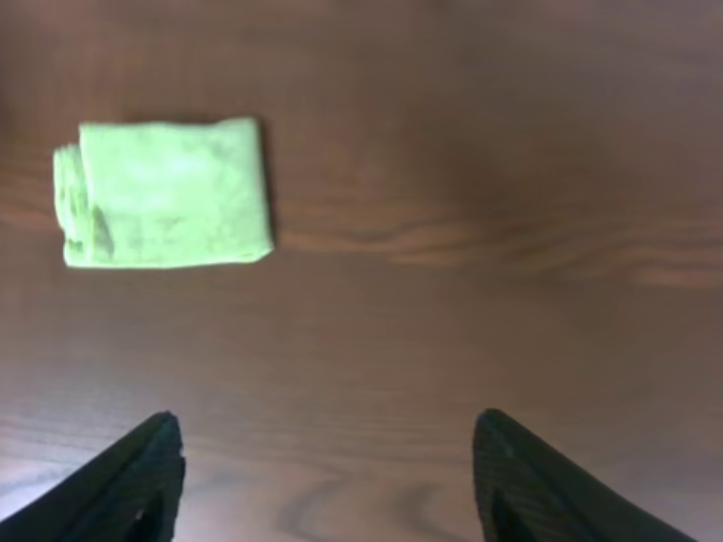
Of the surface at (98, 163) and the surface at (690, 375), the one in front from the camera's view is the surface at (98, 163).
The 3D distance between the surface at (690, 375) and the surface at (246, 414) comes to 39.8 cm.
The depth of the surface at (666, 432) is 45.0 cm.
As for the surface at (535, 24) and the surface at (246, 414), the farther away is the surface at (535, 24).
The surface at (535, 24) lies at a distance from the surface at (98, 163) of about 44.0 cm.
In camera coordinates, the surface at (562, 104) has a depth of 49.7 cm.
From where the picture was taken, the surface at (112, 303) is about 37.8 cm away.
